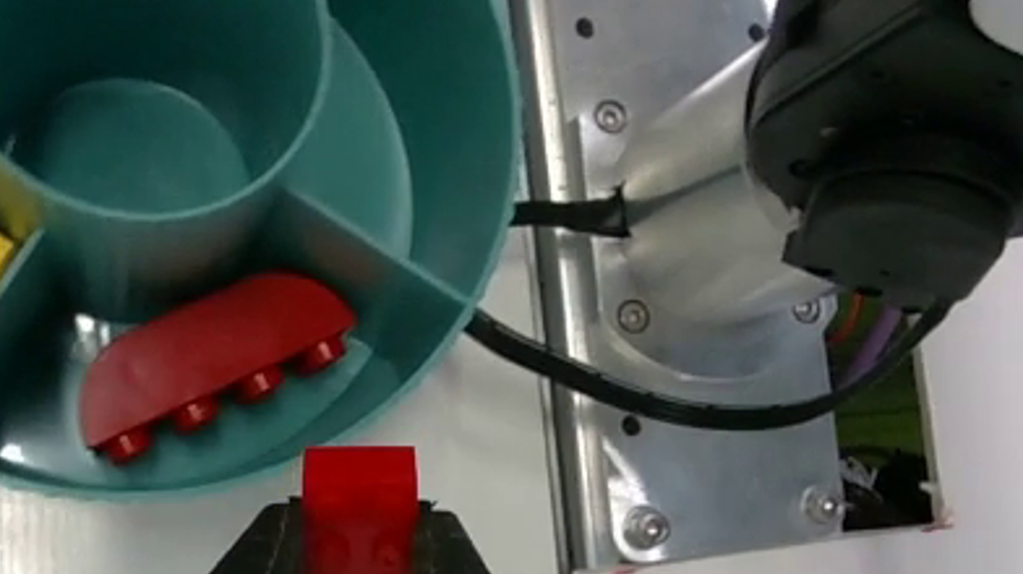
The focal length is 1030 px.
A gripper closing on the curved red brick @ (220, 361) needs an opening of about 2 centimetres.
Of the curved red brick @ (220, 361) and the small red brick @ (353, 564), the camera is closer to the small red brick.
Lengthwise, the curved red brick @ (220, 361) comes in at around 6 centimetres.
